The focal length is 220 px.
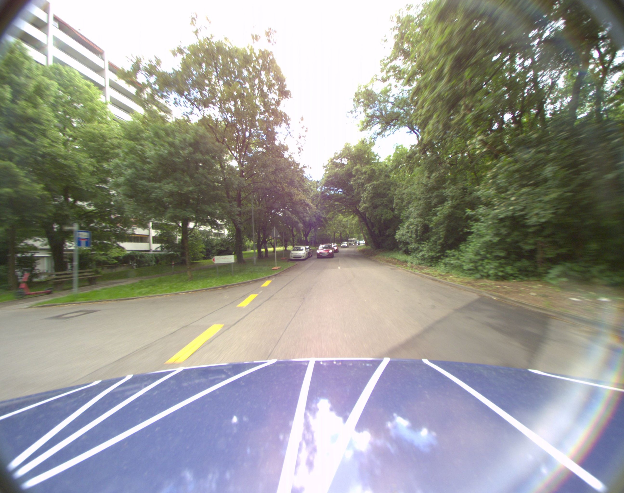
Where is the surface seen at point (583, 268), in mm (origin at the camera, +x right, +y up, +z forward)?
(7568, -552, 6129)

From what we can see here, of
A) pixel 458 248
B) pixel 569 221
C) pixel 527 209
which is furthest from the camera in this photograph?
pixel 458 248

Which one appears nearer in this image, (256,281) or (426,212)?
(256,281)

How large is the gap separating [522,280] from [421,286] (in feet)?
9.90

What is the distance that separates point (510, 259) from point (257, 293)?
970cm

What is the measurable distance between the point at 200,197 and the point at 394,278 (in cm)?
1018

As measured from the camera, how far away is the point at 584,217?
5.73 meters

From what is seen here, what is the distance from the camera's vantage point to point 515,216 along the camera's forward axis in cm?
698

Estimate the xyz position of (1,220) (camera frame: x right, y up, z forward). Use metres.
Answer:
(-13.14, 1.19, 9.24)

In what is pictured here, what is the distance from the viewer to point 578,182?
5818 millimetres

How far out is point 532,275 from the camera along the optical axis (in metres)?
7.35

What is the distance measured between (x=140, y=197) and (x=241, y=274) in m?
6.48

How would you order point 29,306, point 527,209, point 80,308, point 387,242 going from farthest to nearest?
point 387,242 > point 29,306 > point 80,308 > point 527,209

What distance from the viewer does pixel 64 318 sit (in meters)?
6.08

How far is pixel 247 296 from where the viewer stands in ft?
25.8

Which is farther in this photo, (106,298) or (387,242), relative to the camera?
(387,242)

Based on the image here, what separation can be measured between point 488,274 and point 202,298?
10.5 metres

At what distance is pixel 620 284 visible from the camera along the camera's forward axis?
5585 mm

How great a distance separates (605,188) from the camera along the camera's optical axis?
5082mm

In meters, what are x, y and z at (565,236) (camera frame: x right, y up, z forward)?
(6.99, 0.36, 6.07)

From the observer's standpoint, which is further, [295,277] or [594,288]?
[295,277]

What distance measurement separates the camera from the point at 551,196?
5.70 m

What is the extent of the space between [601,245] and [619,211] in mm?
1382
